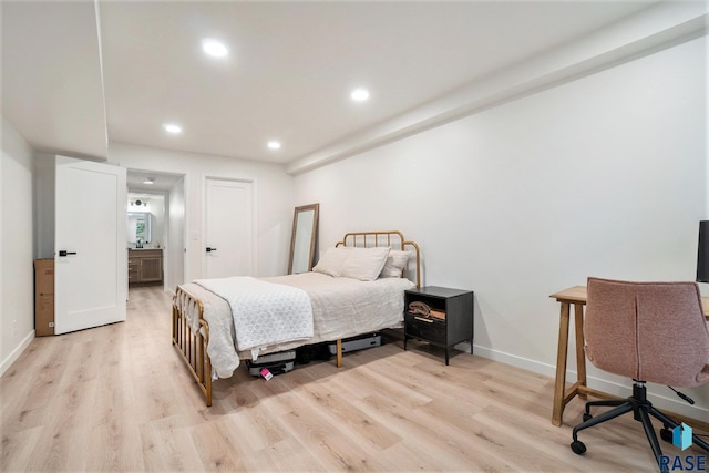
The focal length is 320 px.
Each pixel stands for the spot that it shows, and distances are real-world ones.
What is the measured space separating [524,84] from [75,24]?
296 cm

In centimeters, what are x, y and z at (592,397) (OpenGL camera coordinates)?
(168, -113, -225)

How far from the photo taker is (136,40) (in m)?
2.22

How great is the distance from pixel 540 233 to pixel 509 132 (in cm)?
94

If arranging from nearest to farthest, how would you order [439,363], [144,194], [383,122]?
[439,363] < [383,122] < [144,194]

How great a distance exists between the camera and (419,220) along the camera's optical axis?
3623 mm

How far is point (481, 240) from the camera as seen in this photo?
3047 mm

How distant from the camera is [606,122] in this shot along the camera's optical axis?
2305mm

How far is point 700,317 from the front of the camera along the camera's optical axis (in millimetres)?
1435

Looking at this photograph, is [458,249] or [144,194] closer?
[458,249]

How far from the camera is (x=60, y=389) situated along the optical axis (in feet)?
7.80

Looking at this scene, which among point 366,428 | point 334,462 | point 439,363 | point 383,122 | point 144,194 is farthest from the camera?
point 144,194

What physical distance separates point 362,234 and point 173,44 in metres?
2.82

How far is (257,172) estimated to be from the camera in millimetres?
5695

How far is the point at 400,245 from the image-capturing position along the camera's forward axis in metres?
3.84

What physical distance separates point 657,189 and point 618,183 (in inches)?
8.3

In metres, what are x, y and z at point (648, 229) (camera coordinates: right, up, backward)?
(1.95, 0.04, -2.11)

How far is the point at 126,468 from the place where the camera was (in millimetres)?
1558

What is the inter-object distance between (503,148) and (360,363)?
7.70 ft

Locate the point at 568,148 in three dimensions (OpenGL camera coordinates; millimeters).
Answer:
(1670, 682, -2488)

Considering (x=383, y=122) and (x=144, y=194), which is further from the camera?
(x=144, y=194)

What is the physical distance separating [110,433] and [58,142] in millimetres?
3371

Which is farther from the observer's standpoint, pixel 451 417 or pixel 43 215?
pixel 43 215
